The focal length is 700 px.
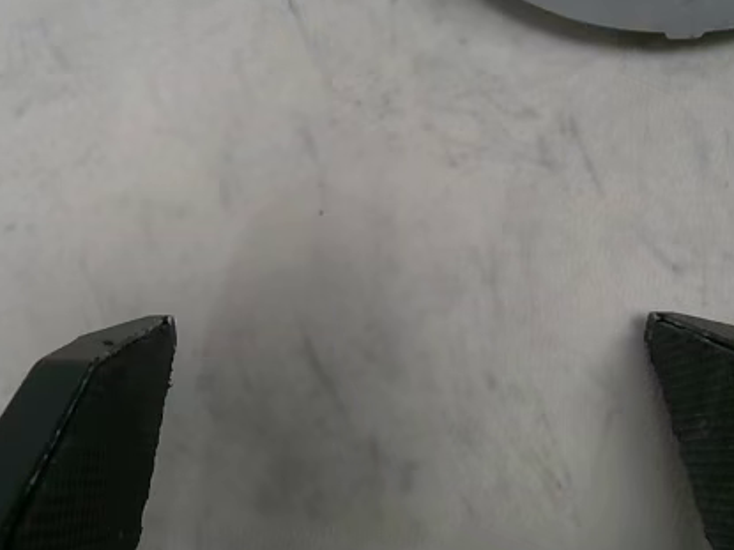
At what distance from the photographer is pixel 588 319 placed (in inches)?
3.52

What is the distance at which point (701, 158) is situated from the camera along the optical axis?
0.097 metres

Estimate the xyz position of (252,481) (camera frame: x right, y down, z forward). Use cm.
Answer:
(-1.3, 2.4, 8.0)

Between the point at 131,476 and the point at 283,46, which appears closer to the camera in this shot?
the point at 131,476

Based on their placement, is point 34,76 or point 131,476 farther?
point 34,76

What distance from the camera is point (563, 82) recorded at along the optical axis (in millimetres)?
106

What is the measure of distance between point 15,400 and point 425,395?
48mm

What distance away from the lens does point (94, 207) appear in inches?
4.18

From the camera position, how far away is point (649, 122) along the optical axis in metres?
0.101

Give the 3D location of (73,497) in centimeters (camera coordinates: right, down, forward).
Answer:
(-2.9, 2.2, 6.7)

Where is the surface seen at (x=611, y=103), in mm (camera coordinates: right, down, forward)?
(36, -25, 103)

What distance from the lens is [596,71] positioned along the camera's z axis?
106 mm

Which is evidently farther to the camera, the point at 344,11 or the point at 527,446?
the point at 344,11

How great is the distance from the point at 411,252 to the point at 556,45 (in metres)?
0.041

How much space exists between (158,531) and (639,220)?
71 mm

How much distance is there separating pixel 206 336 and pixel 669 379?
5.6 cm

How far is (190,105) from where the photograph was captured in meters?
0.114

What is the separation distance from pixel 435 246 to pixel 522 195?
1.4 cm

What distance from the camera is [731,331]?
0.085 metres

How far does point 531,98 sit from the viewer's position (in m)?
0.106
